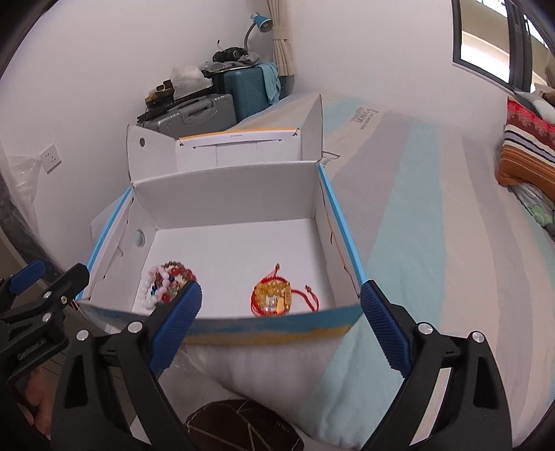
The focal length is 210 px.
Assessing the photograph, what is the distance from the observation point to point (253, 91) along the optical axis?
947 millimetres

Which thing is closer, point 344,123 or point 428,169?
point 428,169

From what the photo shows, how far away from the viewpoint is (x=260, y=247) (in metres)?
0.352

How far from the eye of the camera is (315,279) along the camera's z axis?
0.305 m

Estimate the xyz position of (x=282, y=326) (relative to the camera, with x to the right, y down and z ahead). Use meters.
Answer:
(0.000, 0.092, 0.182)

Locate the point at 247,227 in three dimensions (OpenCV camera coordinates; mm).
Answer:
(-65, 2, 384)

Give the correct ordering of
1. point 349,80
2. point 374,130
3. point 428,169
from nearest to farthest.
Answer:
point 428,169 < point 374,130 < point 349,80

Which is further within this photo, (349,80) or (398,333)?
(349,80)

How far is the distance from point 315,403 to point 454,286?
289 millimetres

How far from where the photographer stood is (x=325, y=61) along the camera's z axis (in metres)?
0.970

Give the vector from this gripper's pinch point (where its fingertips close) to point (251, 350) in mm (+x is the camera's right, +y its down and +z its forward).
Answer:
(-41, 122, 109)

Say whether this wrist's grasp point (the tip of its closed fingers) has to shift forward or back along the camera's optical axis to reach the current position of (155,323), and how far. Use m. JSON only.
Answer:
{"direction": "back", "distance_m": 0.061}

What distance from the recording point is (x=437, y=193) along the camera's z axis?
0.470 meters

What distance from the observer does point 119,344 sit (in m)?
0.051

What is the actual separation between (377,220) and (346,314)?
0.266m

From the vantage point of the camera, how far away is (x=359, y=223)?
387 millimetres

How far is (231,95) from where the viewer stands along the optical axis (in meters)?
0.897

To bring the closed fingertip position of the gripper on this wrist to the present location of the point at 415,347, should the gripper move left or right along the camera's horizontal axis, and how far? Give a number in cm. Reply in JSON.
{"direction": "right", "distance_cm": 4.7}

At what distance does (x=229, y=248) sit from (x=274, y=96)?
3.540ft

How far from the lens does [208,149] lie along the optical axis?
50.9cm

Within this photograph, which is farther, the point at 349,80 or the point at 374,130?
the point at 349,80

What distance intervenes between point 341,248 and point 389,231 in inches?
7.76

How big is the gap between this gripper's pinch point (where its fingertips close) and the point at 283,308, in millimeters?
159

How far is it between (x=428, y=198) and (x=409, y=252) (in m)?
0.224

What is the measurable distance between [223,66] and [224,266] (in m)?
1.020

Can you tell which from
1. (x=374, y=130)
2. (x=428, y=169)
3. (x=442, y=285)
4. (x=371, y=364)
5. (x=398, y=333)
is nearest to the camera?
(x=398, y=333)

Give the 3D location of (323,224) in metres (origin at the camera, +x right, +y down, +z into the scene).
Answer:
(0.060, -0.003, 0.312)
